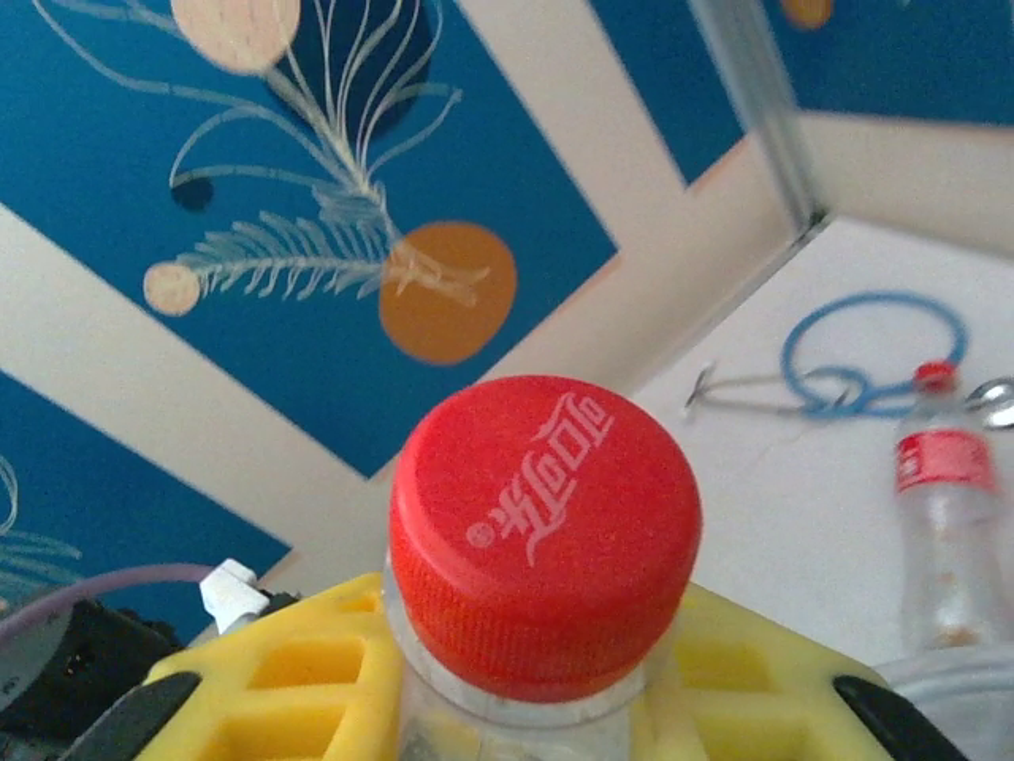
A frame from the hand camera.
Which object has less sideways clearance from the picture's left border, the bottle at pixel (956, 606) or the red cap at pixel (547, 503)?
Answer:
the red cap
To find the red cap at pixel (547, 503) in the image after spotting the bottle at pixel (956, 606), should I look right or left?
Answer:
left
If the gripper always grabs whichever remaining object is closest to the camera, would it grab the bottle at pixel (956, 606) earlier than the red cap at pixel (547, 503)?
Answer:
no
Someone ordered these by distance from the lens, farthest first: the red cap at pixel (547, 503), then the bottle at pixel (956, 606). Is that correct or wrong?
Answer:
wrong
